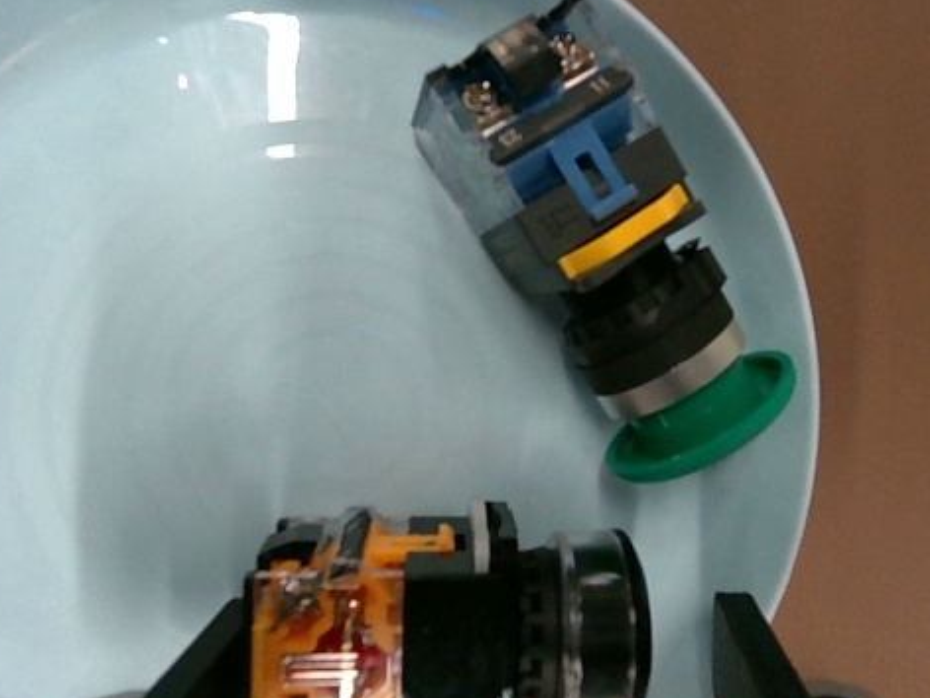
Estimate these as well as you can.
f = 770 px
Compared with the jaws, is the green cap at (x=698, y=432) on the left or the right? right
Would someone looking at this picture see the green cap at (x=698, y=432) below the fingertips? no
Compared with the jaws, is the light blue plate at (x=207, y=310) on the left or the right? left
